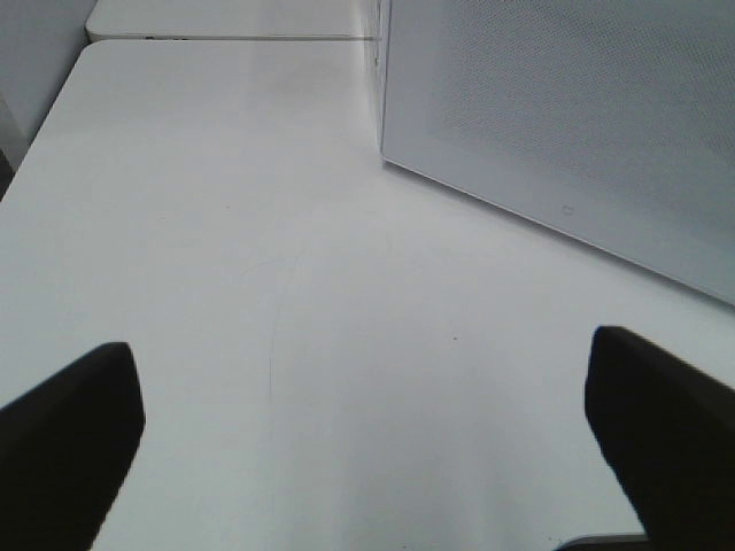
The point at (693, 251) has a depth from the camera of 41.6 cm.
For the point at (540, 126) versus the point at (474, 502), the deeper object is the point at (540, 126).
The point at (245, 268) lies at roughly 45.9 cm from the camera.
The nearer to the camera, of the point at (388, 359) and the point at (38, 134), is the point at (388, 359).
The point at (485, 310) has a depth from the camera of 43.3 cm.
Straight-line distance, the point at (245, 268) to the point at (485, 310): 19.3 cm.
